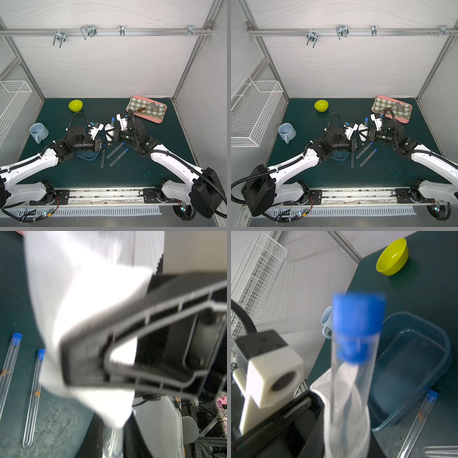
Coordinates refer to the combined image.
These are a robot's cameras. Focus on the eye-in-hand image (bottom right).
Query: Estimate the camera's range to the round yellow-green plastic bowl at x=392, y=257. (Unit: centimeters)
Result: Approx. 49.0 cm.
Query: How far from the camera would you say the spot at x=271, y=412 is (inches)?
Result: Approx. 4.6 in.
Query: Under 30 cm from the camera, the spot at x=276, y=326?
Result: Nope.
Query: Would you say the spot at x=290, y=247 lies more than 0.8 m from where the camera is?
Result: Nope.
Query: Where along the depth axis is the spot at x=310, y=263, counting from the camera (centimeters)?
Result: Approx. 61.8 cm.
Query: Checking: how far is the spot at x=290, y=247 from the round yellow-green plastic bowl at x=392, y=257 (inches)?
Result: Approx. 17.6 in.
